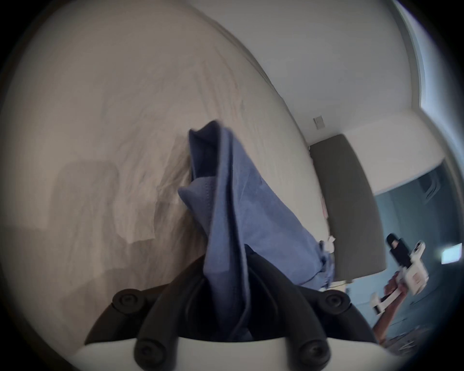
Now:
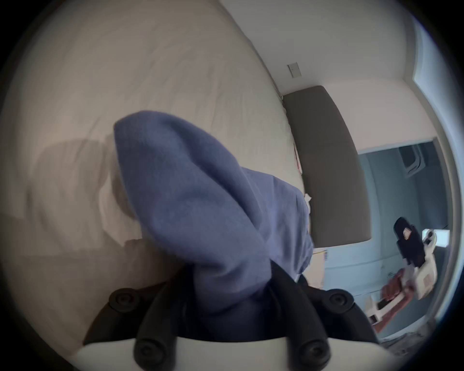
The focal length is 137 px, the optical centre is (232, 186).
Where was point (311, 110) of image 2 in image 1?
[334, 159]
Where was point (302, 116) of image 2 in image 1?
[327, 165]
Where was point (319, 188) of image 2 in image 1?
[341, 229]
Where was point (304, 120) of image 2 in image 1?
[329, 169]
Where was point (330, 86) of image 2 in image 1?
[350, 133]
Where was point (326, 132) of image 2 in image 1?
[347, 179]
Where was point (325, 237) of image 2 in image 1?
[347, 272]
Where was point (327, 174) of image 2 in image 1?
[348, 216]
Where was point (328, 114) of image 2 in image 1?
[348, 162]
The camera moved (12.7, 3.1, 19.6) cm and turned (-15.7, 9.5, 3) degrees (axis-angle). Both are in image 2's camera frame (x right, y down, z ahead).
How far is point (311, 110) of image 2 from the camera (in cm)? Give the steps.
Same point in image 1: (334, 159)
Lens distortion: too large to triangulate
Depth by eye ≈ 96.5 cm
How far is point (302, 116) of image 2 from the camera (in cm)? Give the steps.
Same point in image 1: (327, 165)
Lens distortion: too large to triangulate
Depth by eye ≈ 101.7 cm
